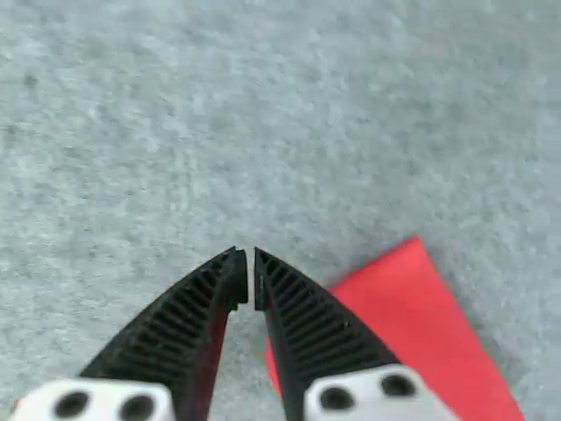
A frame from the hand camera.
The camera sees the spot at pixel [316, 53] at a depth of 234 millimeters.
From the lens, the spot at pixel [379, 96] is about 244 millimeters away.
The estimated depth of the spot at pixel [152, 106] from the camera is 233 millimeters.
In camera coordinates, the spot at pixel [388, 103] has a depth of 245 millimeters.
From the lens, the spot at pixel [100, 307] is about 262 millimeters away.
distance from the spot at pixel [57, 177] to the spot at pixel [379, 96] is roughly 200 millimeters
As far as I can tell, the spot at pixel [486, 63] is 244 millimeters from the camera.
